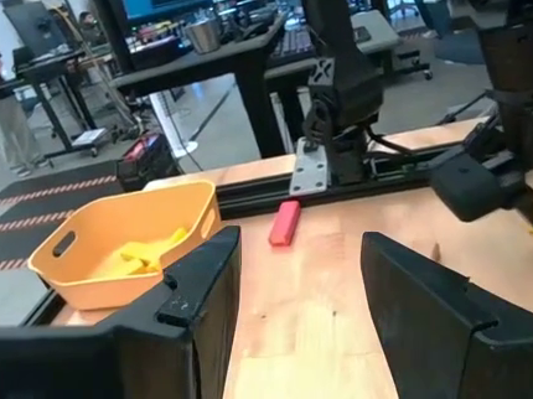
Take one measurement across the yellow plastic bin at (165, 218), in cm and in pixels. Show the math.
True span ≈ 19.9 cm
Edge pixels: (60, 294), (196, 181)
Apparent span = √((196 - 60)² + (294 - 181)²) = 177 px
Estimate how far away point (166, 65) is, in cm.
110.4
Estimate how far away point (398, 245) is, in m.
0.09
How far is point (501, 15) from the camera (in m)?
0.26
